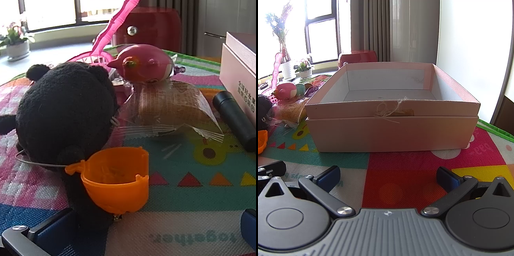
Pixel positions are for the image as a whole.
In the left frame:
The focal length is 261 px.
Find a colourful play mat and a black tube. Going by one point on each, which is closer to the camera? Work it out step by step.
Colourful play mat: pixel (173, 199), depth ≈ 17.4 cm
Black tube: pixel (239, 120), depth ≈ 22.4 cm
Compare the depths: 17.4 < 22.4
Closer: colourful play mat
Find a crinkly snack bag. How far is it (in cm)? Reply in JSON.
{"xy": [173, 111], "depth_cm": 20.3}
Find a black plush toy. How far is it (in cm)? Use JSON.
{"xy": [66, 116], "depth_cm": 16.0}
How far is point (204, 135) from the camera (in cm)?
21.5
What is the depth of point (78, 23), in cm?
266.1
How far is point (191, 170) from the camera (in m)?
0.197
